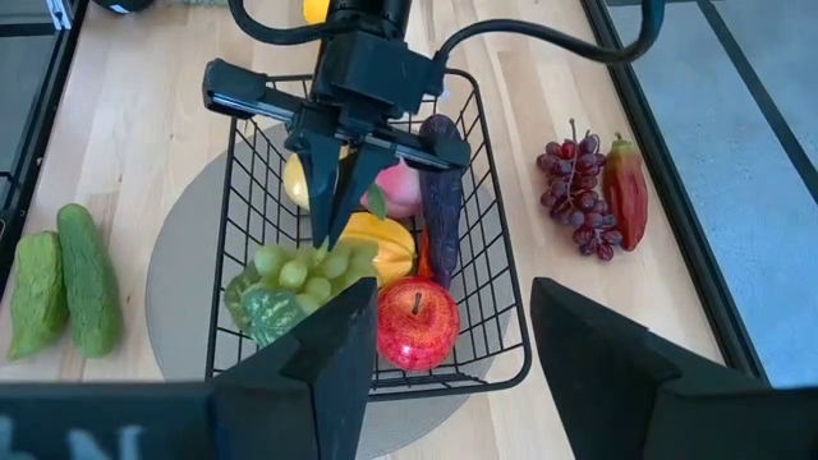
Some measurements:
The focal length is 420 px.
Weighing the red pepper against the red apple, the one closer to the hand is the red apple.
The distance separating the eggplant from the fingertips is 11 in.
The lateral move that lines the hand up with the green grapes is 3 in left.
